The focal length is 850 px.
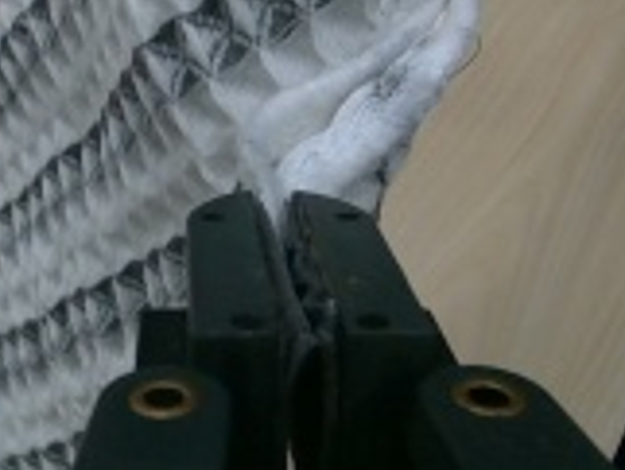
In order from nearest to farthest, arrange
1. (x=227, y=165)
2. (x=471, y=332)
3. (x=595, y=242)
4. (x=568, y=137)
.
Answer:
(x=227, y=165)
(x=471, y=332)
(x=595, y=242)
(x=568, y=137)

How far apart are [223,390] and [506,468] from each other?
0.075 feet

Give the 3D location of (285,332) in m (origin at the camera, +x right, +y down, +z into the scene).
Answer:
(-0.003, 0.009, 0.082)

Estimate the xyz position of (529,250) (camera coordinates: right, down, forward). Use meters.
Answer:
(0.078, 0.005, 0.320)

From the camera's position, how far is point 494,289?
12.14 inches

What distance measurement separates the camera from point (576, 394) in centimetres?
28.8

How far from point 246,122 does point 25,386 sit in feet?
0.363

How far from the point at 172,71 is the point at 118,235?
43mm

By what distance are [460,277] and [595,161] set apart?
8.5 centimetres

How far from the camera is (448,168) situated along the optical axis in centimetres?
33.9

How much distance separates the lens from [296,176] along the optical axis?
131mm

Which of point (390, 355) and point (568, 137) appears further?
point (568, 137)

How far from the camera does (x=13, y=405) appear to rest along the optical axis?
0.741 feet

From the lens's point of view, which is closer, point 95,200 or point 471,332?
point 95,200

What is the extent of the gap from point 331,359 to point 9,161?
15.8cm

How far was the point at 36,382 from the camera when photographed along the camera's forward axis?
8.64 inches

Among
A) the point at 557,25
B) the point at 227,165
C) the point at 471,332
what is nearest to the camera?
the point at 227,165

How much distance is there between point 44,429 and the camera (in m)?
0.220

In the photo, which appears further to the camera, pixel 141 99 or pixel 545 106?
pixel 545 106

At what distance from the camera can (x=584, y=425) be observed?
282 millimetres

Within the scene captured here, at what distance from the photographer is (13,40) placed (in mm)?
199

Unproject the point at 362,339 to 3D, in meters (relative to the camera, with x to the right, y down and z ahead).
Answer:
(0.004, 0.009, 0.077)

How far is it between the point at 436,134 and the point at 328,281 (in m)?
0.270
